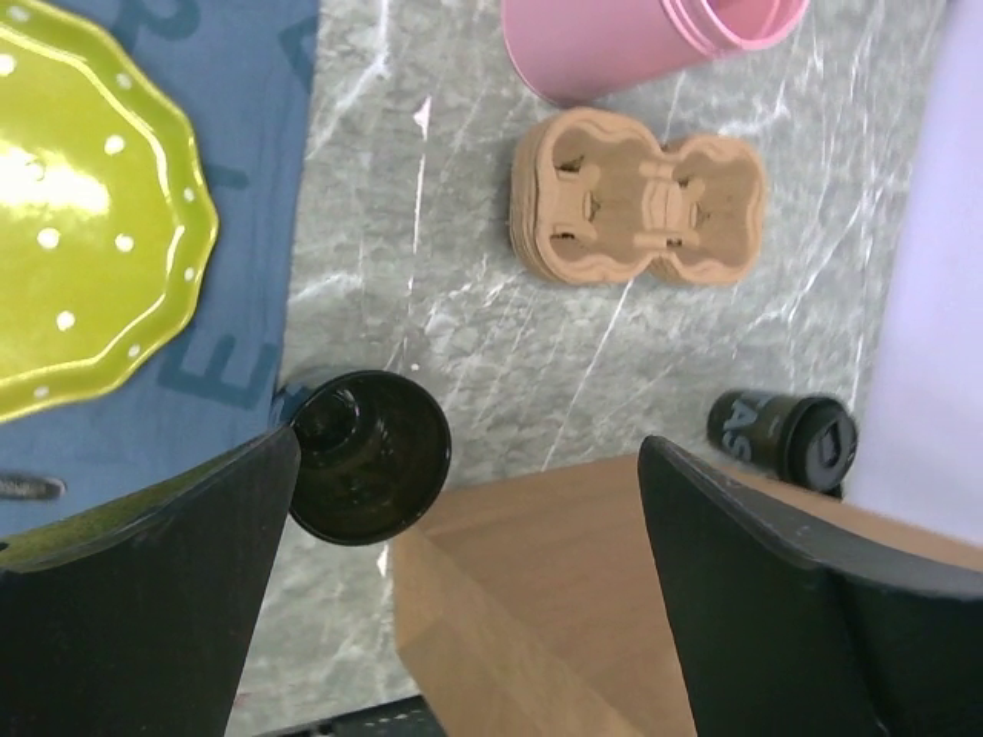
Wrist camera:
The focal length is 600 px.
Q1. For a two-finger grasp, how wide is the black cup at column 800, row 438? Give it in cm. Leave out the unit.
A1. 6.5

